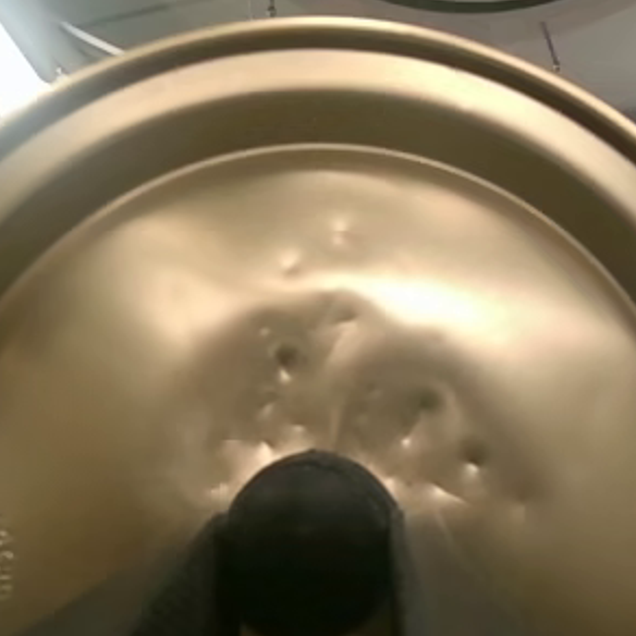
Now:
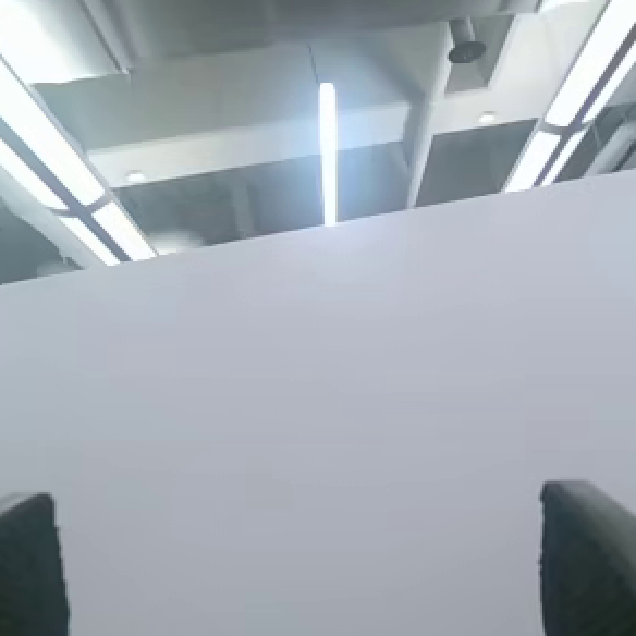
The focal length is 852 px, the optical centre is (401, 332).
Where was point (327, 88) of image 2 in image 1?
hidden
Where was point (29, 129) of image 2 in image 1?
hidden
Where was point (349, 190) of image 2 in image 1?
hidden
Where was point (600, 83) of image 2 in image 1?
out of view
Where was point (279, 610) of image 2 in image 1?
out of view
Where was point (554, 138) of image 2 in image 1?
out of view
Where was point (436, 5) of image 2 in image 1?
out of view
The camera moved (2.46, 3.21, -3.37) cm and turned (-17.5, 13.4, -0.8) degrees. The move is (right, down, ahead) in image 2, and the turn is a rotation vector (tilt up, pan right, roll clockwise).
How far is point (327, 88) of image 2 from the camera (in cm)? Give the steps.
In image 1: hidden, so can't triangulate
Estimated depth ≈ 266.5 cm
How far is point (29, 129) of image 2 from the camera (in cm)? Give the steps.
In image 1: hidden, so can't triangulate
Estimated depth ≈ 181.9 cm
